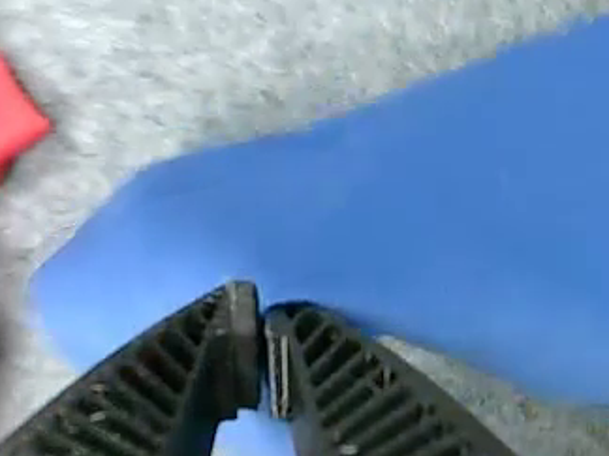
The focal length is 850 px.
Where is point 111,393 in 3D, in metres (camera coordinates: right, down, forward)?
(-0.023, 0.020, 0.103)

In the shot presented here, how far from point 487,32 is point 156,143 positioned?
116mm

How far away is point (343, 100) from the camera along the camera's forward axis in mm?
282

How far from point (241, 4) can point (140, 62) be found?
0.039 m

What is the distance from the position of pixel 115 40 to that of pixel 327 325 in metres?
0.186

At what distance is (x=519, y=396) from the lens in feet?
0.943

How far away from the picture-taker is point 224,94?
280 millimetres

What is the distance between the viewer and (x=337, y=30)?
0.281 metres

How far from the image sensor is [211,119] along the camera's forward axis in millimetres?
280

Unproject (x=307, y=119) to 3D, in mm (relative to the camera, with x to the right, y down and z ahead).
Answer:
(1, -36, 282)

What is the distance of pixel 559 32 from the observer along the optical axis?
0.284m

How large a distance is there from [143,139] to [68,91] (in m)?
0.030

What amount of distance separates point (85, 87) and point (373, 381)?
0.656 feet

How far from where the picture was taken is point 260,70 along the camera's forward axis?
11.03 inches

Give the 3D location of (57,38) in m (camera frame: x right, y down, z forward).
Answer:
(-0.082, -0.063, 0.278)

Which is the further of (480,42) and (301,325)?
(480,42)

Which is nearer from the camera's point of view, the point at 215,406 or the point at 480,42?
the point at 215,406

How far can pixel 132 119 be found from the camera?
0.279 m

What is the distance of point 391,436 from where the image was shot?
10.0cm

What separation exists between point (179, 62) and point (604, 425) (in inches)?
7.24
